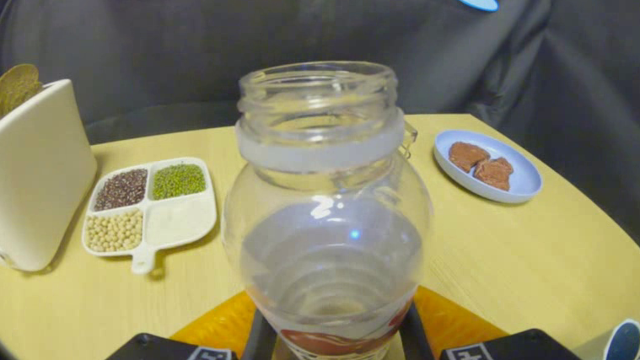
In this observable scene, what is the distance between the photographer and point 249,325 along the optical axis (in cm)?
9.5

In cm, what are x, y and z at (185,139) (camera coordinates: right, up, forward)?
(-20.9, 7.1, 39.0)

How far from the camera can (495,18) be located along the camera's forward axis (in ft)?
1.791

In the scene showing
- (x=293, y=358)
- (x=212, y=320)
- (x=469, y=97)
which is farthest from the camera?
(x=469, y=97)

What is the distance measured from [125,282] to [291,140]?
22.9 centimetres

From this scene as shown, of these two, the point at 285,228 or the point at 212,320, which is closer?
the point at 285,228

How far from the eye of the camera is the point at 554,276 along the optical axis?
0.682 ft

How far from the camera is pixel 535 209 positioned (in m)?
0.315

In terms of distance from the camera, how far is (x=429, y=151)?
0.425 m

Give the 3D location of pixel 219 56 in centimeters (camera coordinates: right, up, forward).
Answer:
(-19.2, 26.1, 44.4)

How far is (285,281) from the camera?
0.236ft

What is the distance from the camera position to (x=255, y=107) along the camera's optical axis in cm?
6.5

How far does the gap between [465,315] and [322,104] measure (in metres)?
0.107

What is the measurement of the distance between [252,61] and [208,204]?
0.353 meters

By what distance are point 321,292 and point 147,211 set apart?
24.4 cm

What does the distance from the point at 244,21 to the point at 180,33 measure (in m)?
0.123

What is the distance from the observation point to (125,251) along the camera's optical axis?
0.632 feet

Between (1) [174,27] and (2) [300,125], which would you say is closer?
(2) [300,125]

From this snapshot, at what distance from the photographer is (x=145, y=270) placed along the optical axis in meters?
0.175

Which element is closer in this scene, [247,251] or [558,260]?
[247,251]

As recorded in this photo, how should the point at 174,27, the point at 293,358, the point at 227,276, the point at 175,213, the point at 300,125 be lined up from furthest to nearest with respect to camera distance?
the point at 174,27 > the point at 175,213 > the point at 227,276 > the point at 293,358 > the point at 300,125

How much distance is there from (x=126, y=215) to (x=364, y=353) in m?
0.258

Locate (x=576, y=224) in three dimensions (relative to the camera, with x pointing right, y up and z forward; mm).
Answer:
(398, -83, 286)
